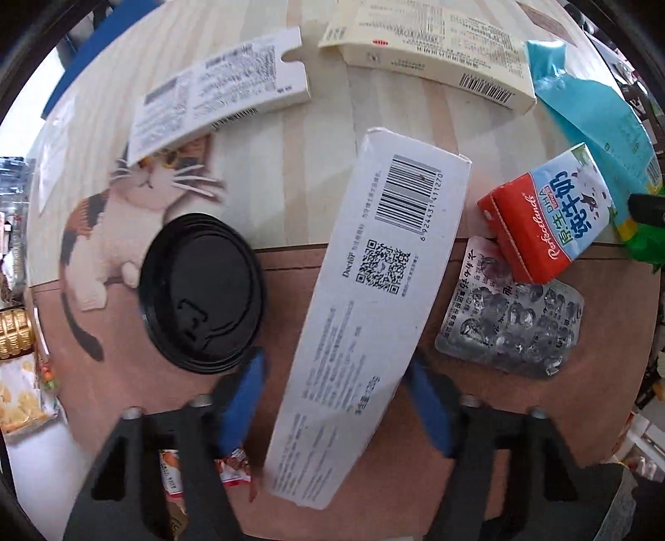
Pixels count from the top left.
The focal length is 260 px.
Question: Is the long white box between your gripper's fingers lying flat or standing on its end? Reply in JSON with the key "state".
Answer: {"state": "lying flat"}

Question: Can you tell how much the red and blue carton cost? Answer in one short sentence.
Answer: I can't tell its price from this photo.

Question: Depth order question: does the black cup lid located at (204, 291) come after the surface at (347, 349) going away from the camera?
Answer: Yes.

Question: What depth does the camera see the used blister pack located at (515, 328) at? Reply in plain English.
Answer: The camera is separated from the used blister pack located at (515, 328) by 11.8 cm.

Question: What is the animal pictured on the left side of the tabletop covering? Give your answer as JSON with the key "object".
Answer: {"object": "cat"}

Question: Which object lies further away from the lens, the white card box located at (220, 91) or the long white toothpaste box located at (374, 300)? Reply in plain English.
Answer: Between the white card box located at (220, 91) and the long white toothpaste box located at (374, 300), the more distant from the lens is the white card box.

